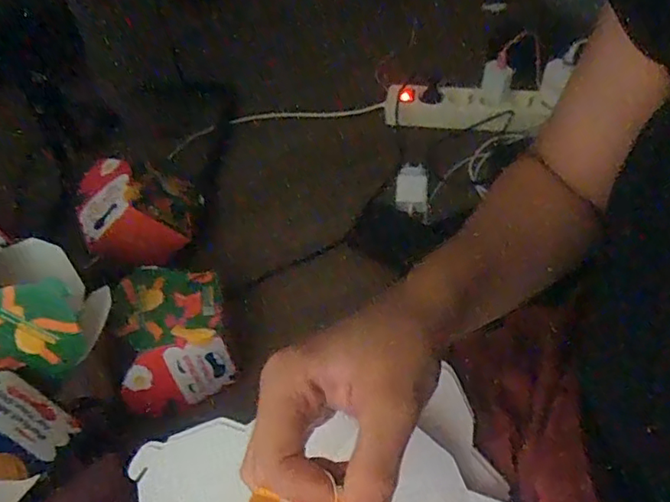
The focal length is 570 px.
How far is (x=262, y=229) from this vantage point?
782 mm

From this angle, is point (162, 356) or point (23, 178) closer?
point (162, 356)

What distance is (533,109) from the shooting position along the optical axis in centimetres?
81.8

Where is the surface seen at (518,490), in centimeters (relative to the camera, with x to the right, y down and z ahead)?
(12.2, 15.9, 37.6)

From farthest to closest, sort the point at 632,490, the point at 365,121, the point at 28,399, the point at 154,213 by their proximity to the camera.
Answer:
the point at 365,121 > the point at 154,213 > the point at 28,399 > the point at 632,490

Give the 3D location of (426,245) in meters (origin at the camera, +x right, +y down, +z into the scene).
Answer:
(0.121, -0.008, 0.752)

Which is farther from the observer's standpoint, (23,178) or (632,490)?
(23,178)

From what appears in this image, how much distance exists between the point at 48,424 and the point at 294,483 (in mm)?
320

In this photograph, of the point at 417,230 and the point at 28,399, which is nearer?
the point at 28,399

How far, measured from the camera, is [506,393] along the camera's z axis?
414mm

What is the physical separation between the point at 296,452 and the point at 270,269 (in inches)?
20.13

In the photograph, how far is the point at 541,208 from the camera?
14.03 inches

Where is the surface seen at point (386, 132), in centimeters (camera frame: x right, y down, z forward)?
(8.0, -18.4, 88.1)

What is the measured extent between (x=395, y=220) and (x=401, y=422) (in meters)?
0.554

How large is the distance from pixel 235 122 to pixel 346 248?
323 millimetres

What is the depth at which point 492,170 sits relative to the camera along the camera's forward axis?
0.801 meters

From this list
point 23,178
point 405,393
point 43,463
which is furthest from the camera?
point 23,178

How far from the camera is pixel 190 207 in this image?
28.81 inches

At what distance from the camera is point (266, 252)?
0.778m

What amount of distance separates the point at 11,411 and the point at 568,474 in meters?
0.400

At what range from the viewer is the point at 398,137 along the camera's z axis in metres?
0.886

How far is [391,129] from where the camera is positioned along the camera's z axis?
880 millimetres

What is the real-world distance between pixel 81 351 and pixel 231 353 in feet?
0.487
